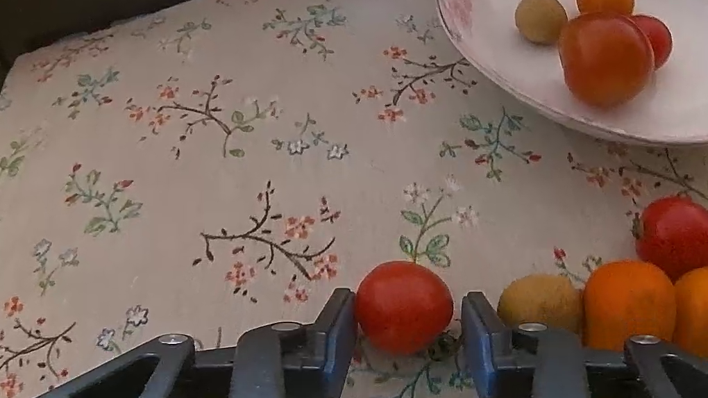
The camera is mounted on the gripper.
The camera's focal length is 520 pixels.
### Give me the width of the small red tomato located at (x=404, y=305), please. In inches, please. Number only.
1

